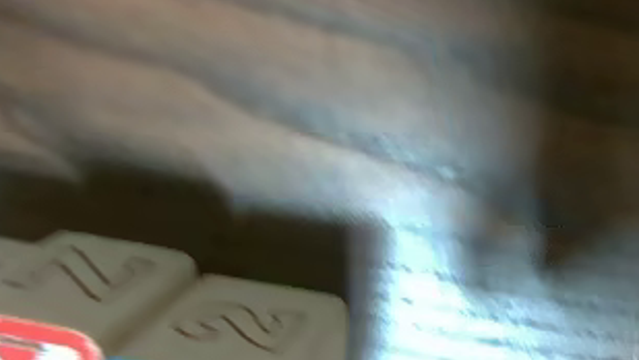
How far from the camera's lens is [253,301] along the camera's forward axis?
12.0 cm

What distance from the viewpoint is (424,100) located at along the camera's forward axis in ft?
0.344

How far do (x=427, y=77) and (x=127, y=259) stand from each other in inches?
2.49

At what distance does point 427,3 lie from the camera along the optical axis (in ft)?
0.329

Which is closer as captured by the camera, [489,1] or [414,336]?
[489,1]

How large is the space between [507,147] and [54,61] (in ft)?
0.261

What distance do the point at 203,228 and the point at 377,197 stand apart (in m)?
0.034

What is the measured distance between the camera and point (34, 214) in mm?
139

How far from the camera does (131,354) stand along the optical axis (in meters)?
0.105

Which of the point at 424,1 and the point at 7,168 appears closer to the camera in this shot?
the point at 424,1

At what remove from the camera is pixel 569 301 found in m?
0.106

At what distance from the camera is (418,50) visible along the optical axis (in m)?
0.103

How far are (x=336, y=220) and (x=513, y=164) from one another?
0.106 feet

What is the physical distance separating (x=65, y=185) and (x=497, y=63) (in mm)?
84

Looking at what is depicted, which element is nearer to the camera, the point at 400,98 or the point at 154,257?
the point at 400,98

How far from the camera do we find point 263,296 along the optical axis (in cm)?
12.0

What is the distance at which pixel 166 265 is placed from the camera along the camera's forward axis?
0.408 ft

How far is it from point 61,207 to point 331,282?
0.180 ft

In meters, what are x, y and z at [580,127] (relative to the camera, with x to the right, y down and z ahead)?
(0.039, -0.008, 0.097)

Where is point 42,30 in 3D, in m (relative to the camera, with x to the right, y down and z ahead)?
(-0.046, -0.025, 0.125)

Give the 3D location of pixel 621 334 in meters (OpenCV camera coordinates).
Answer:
(0.050, 0.026, 0.105)
